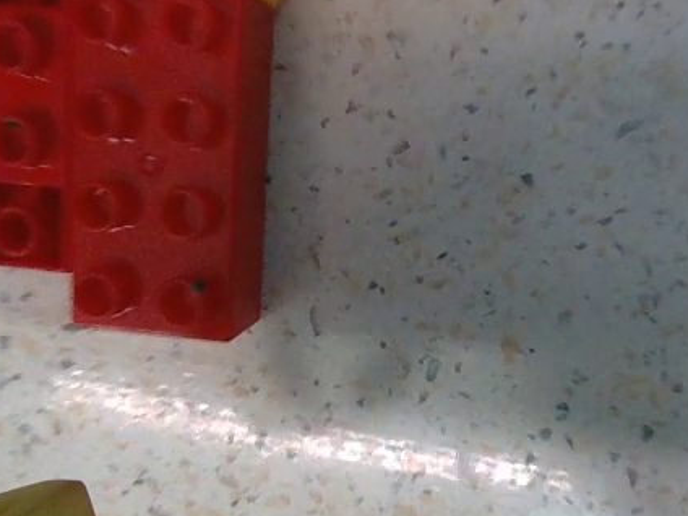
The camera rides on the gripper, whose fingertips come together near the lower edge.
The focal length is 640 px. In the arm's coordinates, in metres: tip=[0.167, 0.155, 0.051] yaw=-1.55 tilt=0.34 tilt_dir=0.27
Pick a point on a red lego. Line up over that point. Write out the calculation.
Red lego: at (172, 85)
Spot straight below the gripper: (425, 418)
Gap right in the picture ≈ -0.043 m
Gap up in the picture ≈ 0.066 m
Picture right, in the arm's axes = (cos(yaw), sin(yaw)) = (cos(-1.55), sin(-1.55)) = (0.021, -1.000)
Picture up, in the arm's axes = (-sin(yaw), cos(yaw)) = (1.000, 0.021)
Move = gap right × picture right + gap up × picture up = -0.043 × (0.021, -1.000) + 0.066 × (1.000, 0.021) = (0.065, 0.044) m
Target = tip + move = (0.167, 0.155) + (0.065, 0.044) = (0.232, 0.199) m
Length of the move = √(0.065² + 0.044²) = 0.078 m
Lined up before moving (within 0.02 m)? 0.078 ≥ 0.02, so no
